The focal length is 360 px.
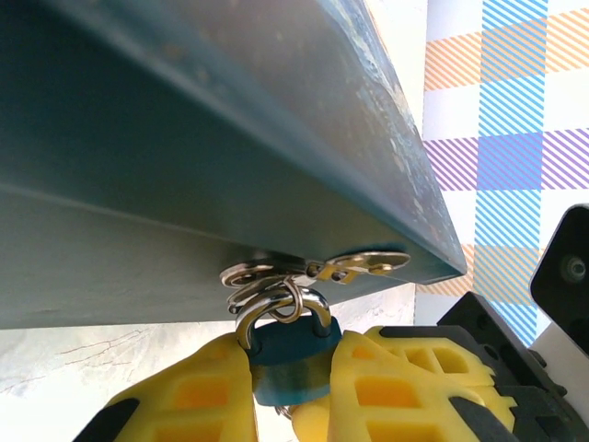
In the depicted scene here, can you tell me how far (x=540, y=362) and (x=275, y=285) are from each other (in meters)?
0.128

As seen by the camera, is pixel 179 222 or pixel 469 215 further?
pixel 469 215

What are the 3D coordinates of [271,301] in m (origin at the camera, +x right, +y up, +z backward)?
(-0.004, -0.017, -0.078)

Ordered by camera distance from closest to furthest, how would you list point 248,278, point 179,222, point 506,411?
point 179,222 < point 248,278 < point 506,411

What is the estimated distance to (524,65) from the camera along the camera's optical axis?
563 millimetres

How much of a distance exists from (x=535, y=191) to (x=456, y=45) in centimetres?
28.2

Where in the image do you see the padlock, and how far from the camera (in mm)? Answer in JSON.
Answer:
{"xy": [291, 354], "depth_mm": 83}

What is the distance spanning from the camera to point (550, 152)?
53.8 cm

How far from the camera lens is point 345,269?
0.084 metres

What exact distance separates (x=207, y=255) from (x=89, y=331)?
85 millimetres

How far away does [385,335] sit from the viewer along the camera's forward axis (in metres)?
0.128

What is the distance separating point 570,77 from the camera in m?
0.531

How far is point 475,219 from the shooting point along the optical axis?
1.929 feet

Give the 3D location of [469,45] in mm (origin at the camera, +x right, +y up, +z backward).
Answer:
(307, 299, -607)

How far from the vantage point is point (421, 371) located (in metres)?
0.071

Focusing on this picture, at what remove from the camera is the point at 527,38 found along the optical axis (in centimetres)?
56.2

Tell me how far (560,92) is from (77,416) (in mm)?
685

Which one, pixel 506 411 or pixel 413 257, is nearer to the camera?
pixel 413 257
